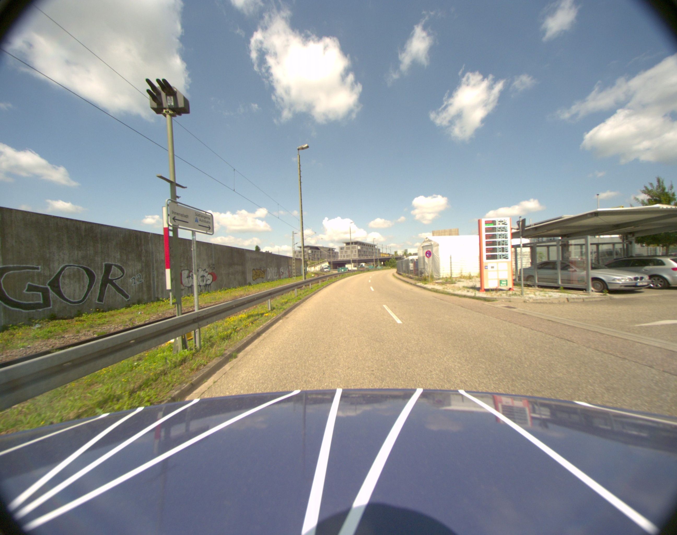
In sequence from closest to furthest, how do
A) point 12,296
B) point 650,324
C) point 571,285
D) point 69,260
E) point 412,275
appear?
point 650,324 < point 12,296 < point 69,260 < point 571,285 < point 412,275

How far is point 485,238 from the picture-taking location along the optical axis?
11481 millimetres

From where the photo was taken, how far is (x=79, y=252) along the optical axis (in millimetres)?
9920

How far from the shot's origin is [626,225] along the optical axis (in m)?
11.6

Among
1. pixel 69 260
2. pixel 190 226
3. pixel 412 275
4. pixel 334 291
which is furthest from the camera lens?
pixel 412 275

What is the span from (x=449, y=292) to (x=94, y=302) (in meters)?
17.3

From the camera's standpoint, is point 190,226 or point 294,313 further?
point 294,313

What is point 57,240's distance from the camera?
921cm

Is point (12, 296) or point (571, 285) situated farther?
point (571, 285)

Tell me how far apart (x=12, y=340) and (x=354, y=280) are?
23.7 metres

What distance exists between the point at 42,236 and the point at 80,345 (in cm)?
562

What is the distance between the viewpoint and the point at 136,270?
1257 cm

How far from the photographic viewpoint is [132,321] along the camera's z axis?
9465 millimetres

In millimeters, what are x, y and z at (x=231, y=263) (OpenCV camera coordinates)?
(-10202, -589, 22288)

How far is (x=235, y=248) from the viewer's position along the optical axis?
23.1 meters

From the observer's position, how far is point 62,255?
933 centimetres

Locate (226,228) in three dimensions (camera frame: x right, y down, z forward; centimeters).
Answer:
(-258, -94, 540)

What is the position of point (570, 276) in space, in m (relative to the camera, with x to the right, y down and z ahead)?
(10.67, 0.31, 10.98)

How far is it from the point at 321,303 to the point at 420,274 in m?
13.9

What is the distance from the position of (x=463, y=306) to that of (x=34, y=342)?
14100mm

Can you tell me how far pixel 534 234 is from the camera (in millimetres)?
11899

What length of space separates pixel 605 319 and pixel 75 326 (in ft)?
57.2

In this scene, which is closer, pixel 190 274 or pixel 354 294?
pixel 354 294
